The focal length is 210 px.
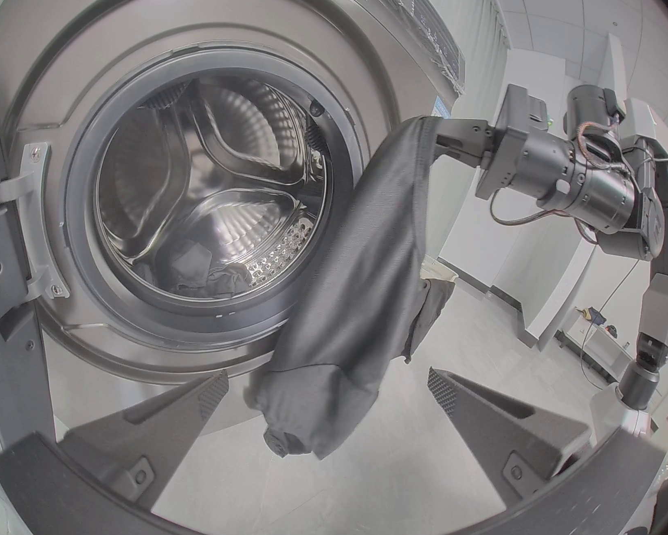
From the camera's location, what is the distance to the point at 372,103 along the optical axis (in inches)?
7.96

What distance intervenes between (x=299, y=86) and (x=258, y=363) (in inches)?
14.22

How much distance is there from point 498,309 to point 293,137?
225.6cm

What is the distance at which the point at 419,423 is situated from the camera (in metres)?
0.520

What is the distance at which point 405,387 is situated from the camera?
2.126 feet

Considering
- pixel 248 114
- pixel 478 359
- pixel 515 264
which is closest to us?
pixel 248 114

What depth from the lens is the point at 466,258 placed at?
2.153m

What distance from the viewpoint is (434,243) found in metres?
2.145

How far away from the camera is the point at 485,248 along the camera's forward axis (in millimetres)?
1997

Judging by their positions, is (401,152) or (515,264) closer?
(401,152)

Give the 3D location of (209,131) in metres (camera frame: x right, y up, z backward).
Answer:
(-0.235, 0.261, -0.321)

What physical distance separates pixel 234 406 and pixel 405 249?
39.5 centimetres

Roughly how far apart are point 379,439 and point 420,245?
0.537 meters

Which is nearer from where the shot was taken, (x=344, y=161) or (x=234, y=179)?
(x=344, y=161)

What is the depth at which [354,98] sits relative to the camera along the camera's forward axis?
0.190 m

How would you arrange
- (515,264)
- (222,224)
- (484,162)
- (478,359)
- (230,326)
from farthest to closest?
(515,264), (478,359), (222,224), (230,326), (484,162)

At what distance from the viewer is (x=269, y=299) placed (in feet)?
1.053

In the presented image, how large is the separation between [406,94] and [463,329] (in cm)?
134.2

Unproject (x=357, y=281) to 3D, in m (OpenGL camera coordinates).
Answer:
(0.022, -0.013, -0.195)

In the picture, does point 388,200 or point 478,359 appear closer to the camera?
point 388,200

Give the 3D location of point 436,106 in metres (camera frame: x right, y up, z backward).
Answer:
(0.157, 0.242, -0.254)

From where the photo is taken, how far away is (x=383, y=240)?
0.592 ft

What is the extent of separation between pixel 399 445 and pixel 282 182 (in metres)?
0.741
